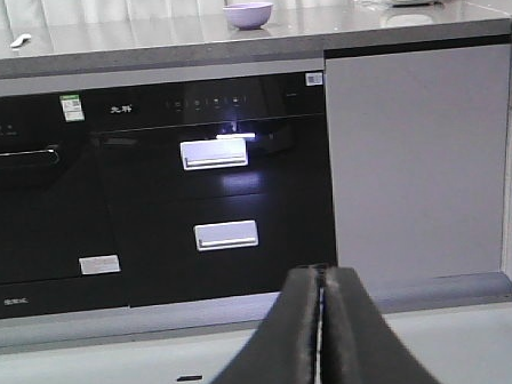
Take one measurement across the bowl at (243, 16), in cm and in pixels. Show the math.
True size ≈ 11.3 cm
Endpoints: (225, 16), (270, 16)
Size in pixels = 270 - 225 = 45 px
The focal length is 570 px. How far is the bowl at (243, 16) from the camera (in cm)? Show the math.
Depth = focal length × true size / size in pixels = 570 × 11.3 / 45 = 143.1 cm
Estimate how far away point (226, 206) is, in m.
1.498
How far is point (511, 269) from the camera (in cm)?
153.3
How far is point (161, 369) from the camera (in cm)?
151.0
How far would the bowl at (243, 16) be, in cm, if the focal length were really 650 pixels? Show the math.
Depth = focal length × true size / size in pixels = 650 × 11.3 / 45 = 163.2 cm
